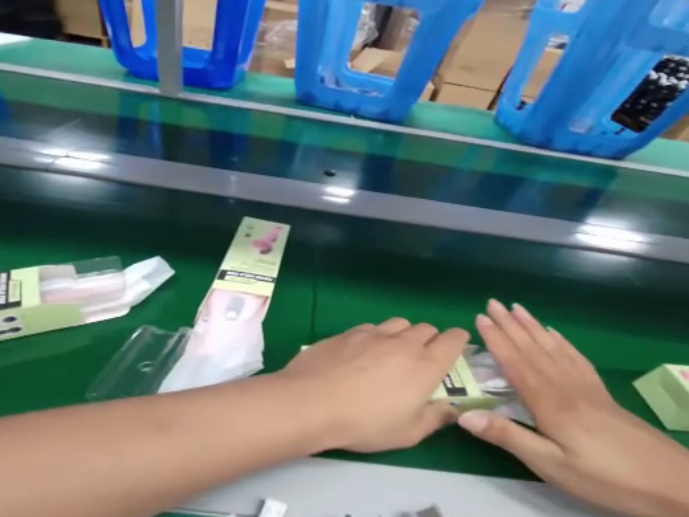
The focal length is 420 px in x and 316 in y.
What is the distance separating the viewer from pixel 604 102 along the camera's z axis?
1058mm

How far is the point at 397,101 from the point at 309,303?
0.73 m

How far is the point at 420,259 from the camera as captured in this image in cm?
131.3

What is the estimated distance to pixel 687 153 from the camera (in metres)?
1.16

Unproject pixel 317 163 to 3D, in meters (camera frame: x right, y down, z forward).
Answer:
(-0.072, -0.319, 1.021)

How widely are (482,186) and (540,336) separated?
33.64 inches

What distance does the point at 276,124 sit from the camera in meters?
0.91

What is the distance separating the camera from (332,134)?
0.94 meters

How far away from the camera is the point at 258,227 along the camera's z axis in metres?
0.41

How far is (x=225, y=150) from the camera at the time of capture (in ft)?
3.16

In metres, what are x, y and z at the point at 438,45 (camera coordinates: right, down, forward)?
(0.185, -0.557, 0.773)

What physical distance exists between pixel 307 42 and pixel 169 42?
0.927 feet

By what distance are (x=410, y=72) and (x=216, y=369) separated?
843 millimetres

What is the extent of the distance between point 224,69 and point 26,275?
0.81 metres

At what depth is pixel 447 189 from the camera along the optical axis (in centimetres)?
111.6

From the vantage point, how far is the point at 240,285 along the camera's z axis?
0.35 m

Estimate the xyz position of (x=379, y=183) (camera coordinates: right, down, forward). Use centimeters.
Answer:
(9.0, -26.7, 108.9)
